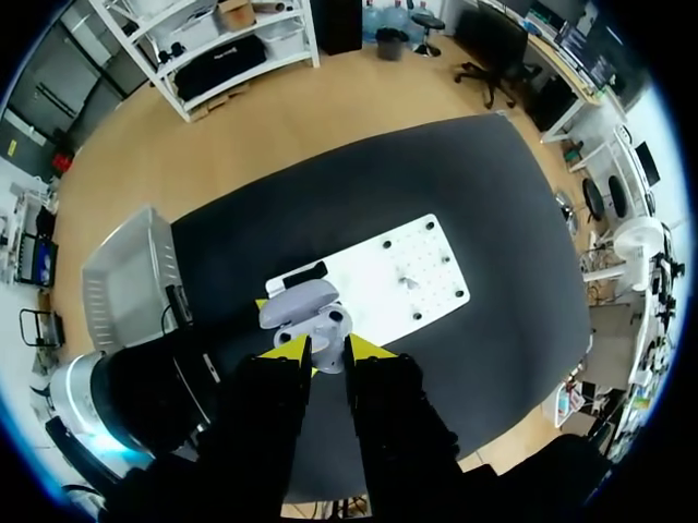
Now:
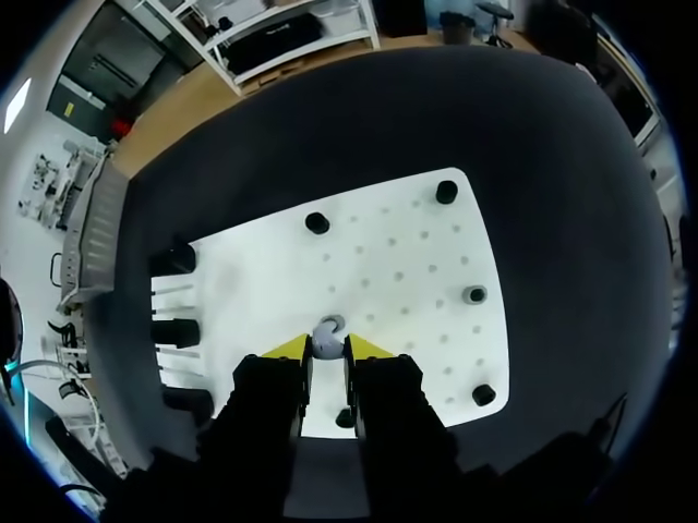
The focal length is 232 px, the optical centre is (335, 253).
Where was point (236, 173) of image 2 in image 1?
[324, 221]
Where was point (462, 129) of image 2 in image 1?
[432, 192]
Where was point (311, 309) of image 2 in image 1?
[393, 279]
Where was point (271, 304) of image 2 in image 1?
[374, 282]
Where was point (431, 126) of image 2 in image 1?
[419, 193]
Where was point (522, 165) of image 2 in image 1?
[459, 205]
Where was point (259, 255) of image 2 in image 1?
[362, 263]
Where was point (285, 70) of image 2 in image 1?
[232, 94]
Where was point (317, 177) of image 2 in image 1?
[377, 223]
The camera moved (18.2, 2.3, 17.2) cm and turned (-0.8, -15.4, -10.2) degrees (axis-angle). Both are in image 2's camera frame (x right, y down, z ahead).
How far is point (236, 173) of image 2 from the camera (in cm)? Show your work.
Match in image 1: (324, 221)
Lens distortion: too large to triangulate
Depth ≈ 18.9 cm
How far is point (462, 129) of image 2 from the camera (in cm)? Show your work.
Match in image 1: (432, 192)
Lens distortion: too large to triangulate
Depth ≈ 13.8 cm
